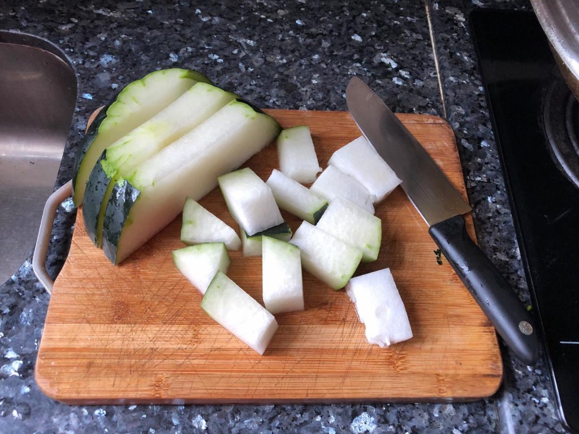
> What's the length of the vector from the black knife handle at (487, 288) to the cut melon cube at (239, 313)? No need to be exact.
Around 18 centimeters
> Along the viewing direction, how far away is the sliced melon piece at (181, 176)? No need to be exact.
Around 57 centimeters
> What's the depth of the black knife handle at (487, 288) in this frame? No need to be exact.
Around 53 centimeters
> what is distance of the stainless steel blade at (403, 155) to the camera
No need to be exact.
Around 62 centimeters
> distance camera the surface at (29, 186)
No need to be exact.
Around 72 centimeters
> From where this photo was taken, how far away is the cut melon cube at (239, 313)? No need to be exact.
Around 53 centimeters
